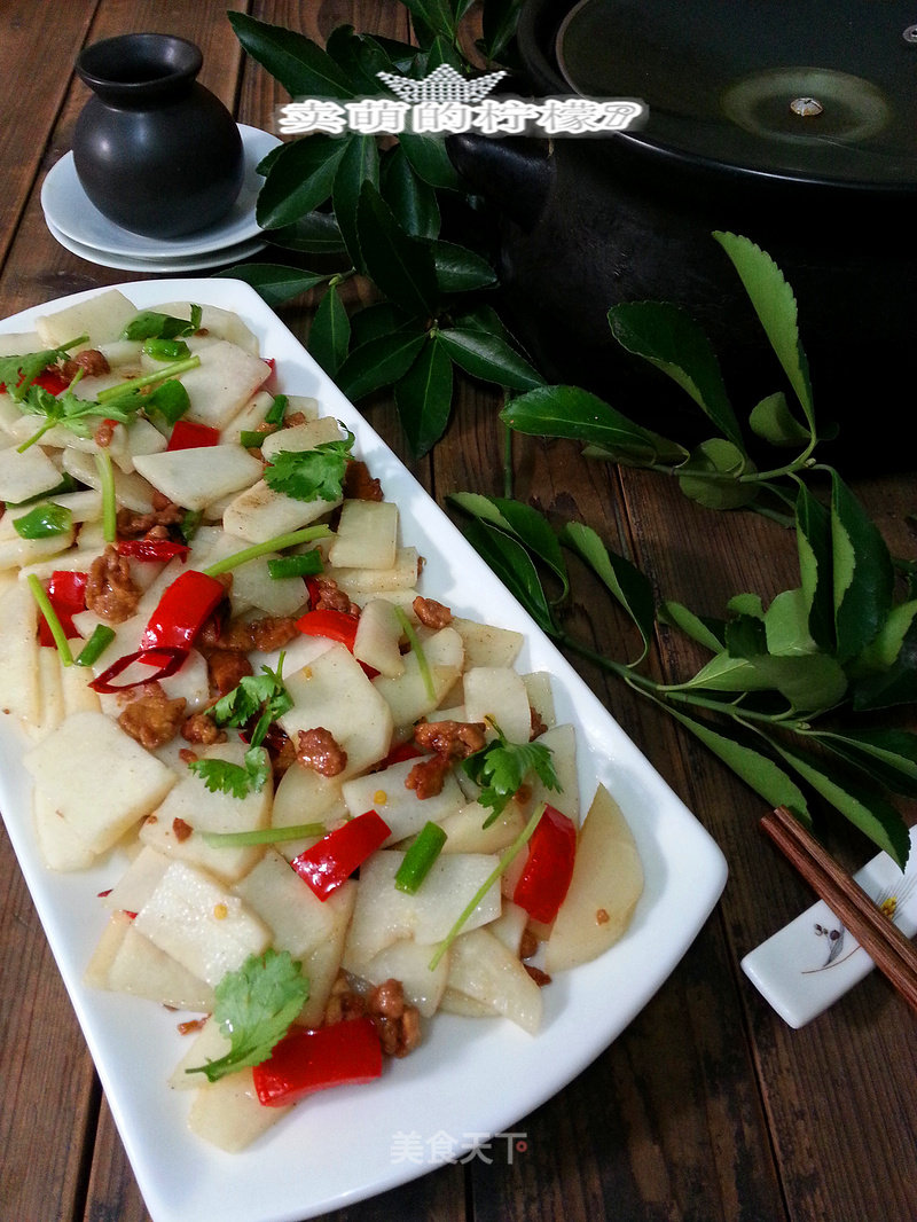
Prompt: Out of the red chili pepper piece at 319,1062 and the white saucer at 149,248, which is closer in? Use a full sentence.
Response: Of the red chili pepper piece at 319,1062 and the white saucer at 149,248, the camera is closer to the red chili pepper piece.

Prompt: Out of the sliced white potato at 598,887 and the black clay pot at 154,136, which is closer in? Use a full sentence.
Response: Of the sliced white potato at 598,887 and the black clay pot at 154,136, the camera is closer to the sliced white potato.

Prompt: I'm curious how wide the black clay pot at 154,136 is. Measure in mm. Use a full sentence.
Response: The real width of the black clay pot at 154,136 is roughly 88 millimeters.

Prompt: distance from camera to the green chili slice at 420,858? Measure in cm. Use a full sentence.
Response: In this image, the depth of the green chili slice at 420,858 is roughly 43.7 centimeters.

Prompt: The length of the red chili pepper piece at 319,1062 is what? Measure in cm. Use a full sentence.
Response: The estimate for the length of the red chili pepper piece at 319,1062 is 3.5 centimeters.

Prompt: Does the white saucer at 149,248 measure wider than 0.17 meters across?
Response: no

